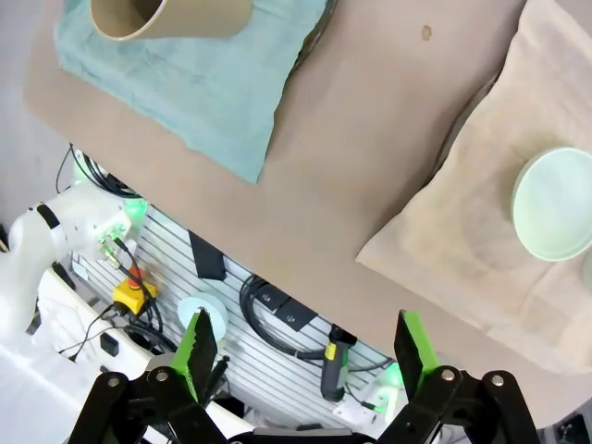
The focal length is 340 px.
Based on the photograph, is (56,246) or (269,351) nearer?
(56,246)

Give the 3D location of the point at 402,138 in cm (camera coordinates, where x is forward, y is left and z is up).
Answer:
(32.1, -10.4, 9.3)

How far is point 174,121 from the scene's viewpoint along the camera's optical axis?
380mm

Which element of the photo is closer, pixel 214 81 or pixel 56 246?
pixel 214 81

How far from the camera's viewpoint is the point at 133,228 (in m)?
0.659

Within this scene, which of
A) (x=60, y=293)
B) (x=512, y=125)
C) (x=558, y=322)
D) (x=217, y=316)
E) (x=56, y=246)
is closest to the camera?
(x=512, y=125)

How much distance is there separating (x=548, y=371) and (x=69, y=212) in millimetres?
858

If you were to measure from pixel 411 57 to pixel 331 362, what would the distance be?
0.532m

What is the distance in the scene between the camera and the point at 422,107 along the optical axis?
0.993 feet

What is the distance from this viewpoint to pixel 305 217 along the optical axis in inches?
15.33

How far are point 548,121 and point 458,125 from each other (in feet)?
0.332

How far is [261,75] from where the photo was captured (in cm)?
32.4

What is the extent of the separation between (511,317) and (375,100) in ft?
0.978

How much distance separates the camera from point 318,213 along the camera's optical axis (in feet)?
1.251

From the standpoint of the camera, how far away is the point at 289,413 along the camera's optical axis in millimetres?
796

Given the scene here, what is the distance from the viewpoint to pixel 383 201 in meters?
0.355

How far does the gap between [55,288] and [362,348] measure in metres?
0.859

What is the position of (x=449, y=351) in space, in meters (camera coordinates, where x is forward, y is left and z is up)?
(0.412, -0.206, -0.168)

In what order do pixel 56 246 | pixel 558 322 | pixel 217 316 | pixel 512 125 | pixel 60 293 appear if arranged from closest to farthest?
1. pixel 512 125
2. pixel 558 322
3. pixel 56 246
4. pixel 217 316
5. pixel 60 293

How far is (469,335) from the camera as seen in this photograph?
15.49 inches

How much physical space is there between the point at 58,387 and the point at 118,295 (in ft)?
1.066

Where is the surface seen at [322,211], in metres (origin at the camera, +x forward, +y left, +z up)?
(0.380, -0.025, 0.022)

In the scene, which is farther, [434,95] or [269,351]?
[269,351]
